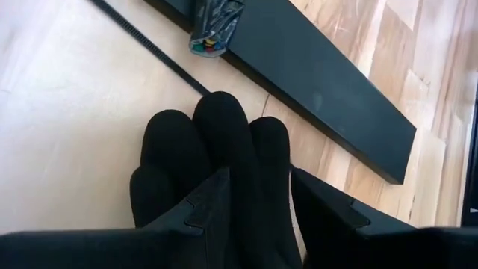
[request] How far does the camera sit from the thin dark ziptie near (202, 90), in meters?
[reply] 0.117 m
[request] What left-right and up-down translation of the end effector aligns it with the thin dark ziptie near (202, 90), leaving depth alone, in meters?
[reply] Left: 0.029 m; up: 0.036 m
[request] Relative to the hand, does the glove near (206, 143) fall on the left or right?
[reply] Left
[request] So is the black bar near (282, 52) left of the fingers, or right of them?
[reply] Right
[request] Up or down relative to the camera picture to get the arm pointing at the black bar near (282, 52)?
[reply] Up
[request] How deep is the black bar near (282, 52) relative to the fingertips, in the gripper's pointing direction, in meters?
[reply] 0.050 m
